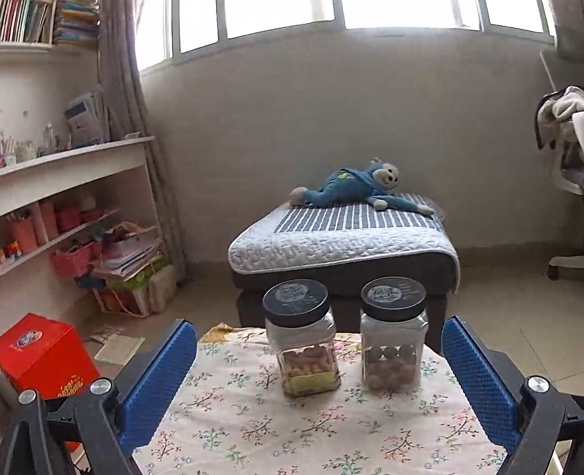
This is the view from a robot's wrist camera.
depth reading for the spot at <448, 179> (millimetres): 1138
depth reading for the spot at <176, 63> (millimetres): 1182
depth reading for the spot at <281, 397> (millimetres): 441
